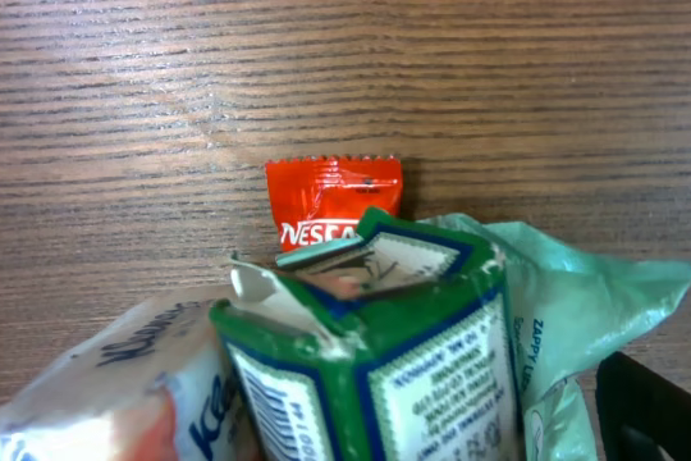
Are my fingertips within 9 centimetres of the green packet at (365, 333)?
Yep
